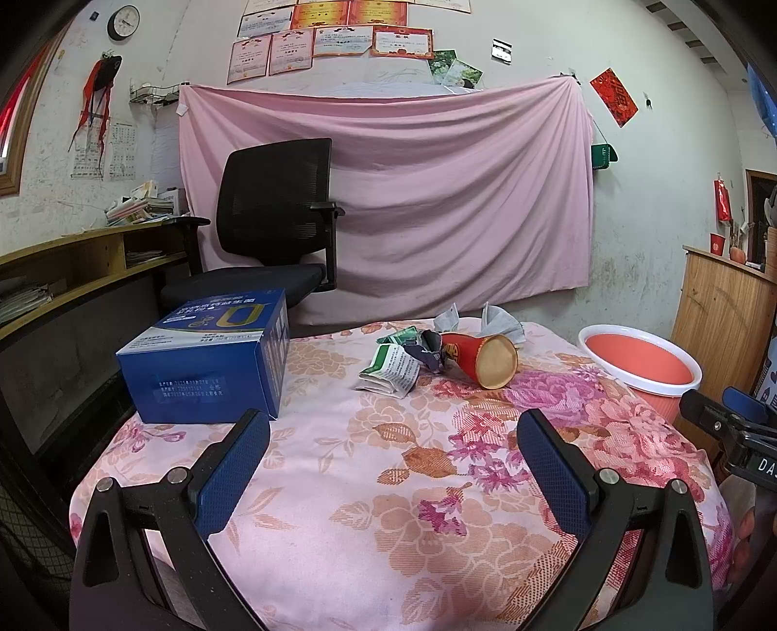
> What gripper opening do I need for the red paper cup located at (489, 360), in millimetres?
Best guess: 42 mm.
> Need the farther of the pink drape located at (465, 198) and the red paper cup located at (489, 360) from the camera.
The pink drape, it's more distant.
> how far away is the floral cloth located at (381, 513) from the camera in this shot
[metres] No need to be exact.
Estimated at 0.14 m.
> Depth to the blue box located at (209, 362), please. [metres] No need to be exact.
The blue box located at (209, 362) sits about 0.20 m away.
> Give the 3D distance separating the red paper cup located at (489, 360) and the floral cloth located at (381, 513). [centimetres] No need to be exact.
Around 18 cm.
